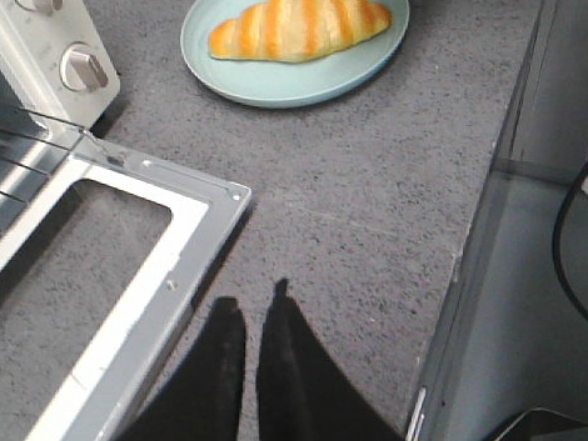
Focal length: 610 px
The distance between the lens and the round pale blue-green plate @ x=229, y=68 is 0.530 m.
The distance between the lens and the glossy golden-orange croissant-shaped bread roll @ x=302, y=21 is 0.496 m.
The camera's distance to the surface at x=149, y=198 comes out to 0.421 m.
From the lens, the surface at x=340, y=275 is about 0.407 m away.
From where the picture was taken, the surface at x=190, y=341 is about 0.395 m away.
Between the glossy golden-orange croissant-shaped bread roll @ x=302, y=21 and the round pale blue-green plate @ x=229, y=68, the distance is 0.078 m.
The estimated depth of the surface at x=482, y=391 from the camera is 1.077 m.
